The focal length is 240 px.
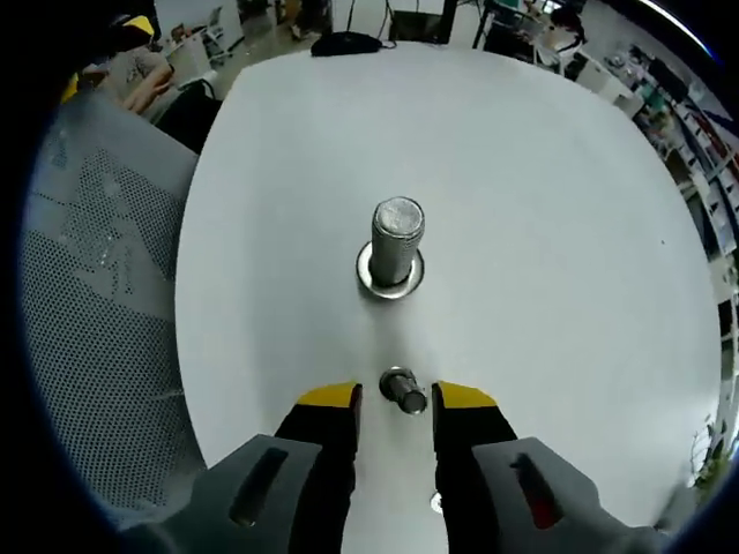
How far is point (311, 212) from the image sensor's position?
161mm

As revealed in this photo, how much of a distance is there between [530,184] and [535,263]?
0.083 m

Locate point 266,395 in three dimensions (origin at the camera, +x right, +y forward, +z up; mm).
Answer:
(-72, 122, -72)

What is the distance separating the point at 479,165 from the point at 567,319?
0.146 meters

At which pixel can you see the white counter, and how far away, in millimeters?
(554, 231), 170 millimeters

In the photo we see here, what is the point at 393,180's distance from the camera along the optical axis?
17.3 cm

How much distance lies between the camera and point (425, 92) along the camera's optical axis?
0.728ft

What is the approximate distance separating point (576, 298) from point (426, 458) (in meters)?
0.163

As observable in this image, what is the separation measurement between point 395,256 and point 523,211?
0.460ft

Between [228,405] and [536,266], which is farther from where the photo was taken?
[536,266]

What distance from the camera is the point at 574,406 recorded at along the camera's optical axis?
0.409 feet

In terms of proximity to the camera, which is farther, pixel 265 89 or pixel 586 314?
pixel 265 89

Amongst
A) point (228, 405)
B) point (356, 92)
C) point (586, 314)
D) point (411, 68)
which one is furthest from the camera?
point (411, 68)

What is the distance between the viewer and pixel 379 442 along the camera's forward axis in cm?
11.8

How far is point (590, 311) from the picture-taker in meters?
0.149

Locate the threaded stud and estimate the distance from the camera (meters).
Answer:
(396, 239), 0.086 meters

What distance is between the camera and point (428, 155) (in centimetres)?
18.5

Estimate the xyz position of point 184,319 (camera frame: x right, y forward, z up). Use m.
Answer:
(-0.148, 0.131, -0.031)

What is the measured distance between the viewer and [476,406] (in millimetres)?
82
